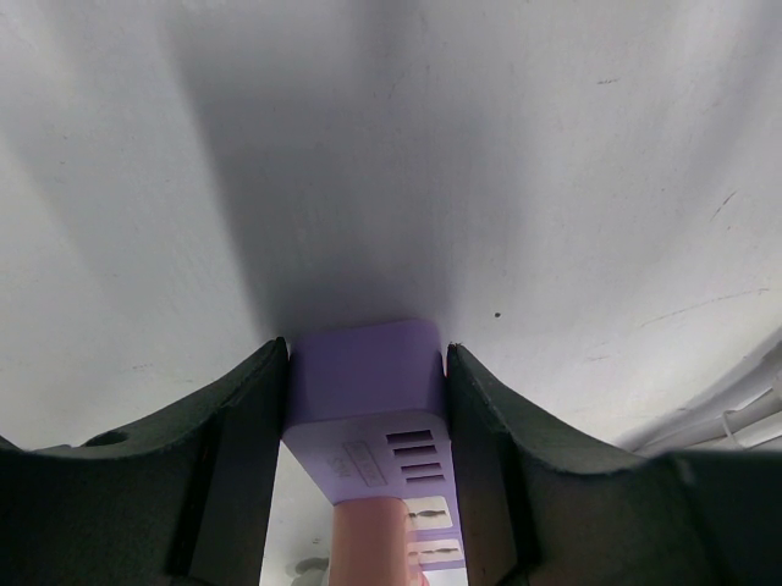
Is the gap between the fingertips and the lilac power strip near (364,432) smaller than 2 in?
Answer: Yes
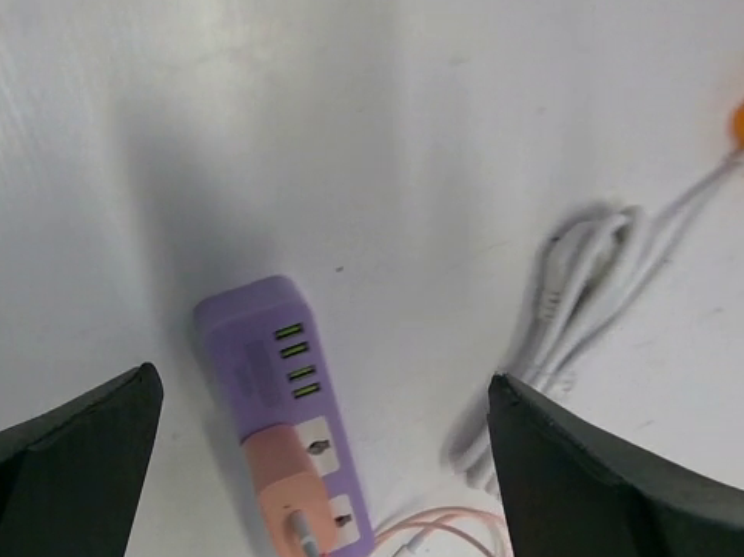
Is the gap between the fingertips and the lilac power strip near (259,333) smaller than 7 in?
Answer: Yes
